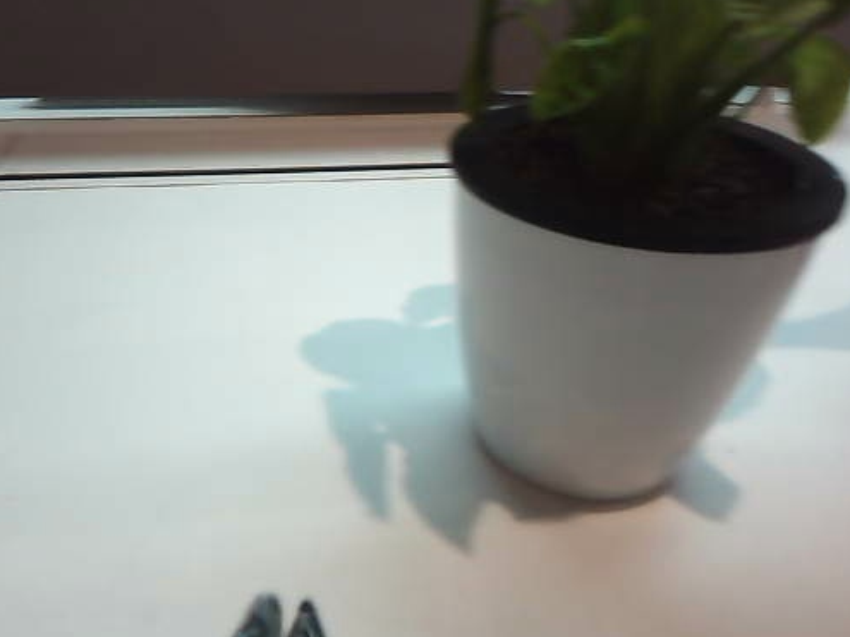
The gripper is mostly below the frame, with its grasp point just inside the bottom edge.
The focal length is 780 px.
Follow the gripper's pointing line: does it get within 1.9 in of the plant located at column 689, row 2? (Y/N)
N
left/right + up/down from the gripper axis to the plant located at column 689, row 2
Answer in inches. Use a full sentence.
In the end effector's frame, pointing the fingers straight at the plant located at column 689, row 2 calls for a shift of 3.7 in to the right and 2.0 in up.
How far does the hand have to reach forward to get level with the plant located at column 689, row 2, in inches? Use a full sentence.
Counting only the direction the gripper points, the plant located at column 689, row 2 is ahead of the jaw tips by 6.2 in.
